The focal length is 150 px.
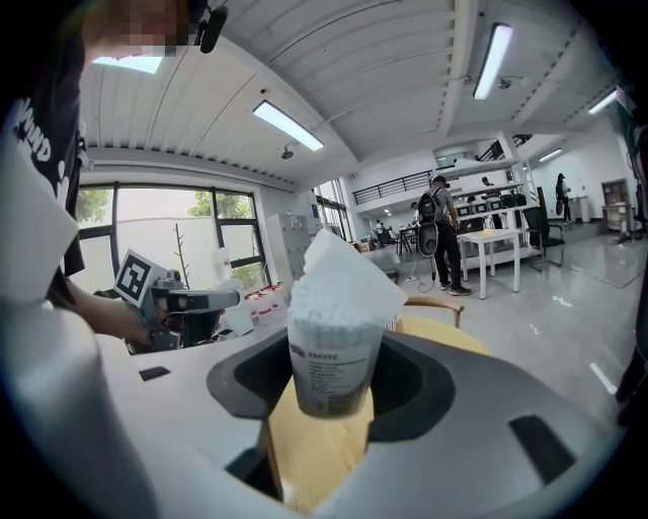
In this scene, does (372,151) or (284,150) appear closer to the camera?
(284,150)

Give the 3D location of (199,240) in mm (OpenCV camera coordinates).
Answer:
(-2221, -239, 2160)

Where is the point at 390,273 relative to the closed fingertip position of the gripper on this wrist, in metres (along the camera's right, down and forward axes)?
(1.302, 0.339, 2.967)

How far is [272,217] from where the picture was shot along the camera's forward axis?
2.988 metres

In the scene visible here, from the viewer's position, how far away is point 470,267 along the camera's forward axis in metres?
2.163

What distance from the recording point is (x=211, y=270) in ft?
7.423

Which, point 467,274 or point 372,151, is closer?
point 467,274

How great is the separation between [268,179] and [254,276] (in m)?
2.260

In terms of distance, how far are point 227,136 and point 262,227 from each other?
193.8 cm

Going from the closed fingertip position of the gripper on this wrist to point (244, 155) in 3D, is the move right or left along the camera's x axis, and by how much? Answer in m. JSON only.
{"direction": "left", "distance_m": 1.518}

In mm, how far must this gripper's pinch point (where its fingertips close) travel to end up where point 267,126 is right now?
2690

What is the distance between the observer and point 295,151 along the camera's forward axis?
259.2cm

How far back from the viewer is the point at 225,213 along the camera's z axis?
2.649m

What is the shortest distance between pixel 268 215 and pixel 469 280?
4.084m

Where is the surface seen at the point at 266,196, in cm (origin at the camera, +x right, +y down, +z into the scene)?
(-145.7, -137.2, 330.0)

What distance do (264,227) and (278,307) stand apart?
5.783 feet

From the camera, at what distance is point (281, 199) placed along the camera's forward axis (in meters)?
3.727

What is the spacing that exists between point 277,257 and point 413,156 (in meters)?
5.985

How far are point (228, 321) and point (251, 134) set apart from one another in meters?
2.813

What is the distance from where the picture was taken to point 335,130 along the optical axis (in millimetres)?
2048

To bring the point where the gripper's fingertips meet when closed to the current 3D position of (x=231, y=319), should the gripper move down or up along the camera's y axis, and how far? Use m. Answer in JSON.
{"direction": "down", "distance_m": 0.881}

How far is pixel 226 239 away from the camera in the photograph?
263.4 cm

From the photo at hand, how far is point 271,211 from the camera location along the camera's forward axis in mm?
3376

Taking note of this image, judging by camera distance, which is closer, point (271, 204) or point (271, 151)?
point (271, 151)

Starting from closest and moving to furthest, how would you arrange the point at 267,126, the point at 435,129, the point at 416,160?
the point at 267,126, the point at 435,129, the point at 416,160

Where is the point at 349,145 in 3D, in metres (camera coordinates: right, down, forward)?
(0.412, -2.158, 2.625)

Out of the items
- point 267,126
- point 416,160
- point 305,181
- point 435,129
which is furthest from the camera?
point 416,160
